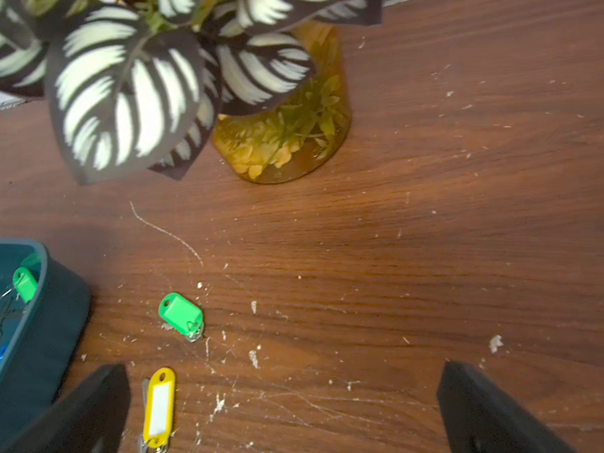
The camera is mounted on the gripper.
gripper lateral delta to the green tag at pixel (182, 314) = Left 8.0 cm
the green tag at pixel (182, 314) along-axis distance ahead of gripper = 15.6 cm
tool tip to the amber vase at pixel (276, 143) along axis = 22.4 cm
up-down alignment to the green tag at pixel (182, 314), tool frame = Down 13.3 cm
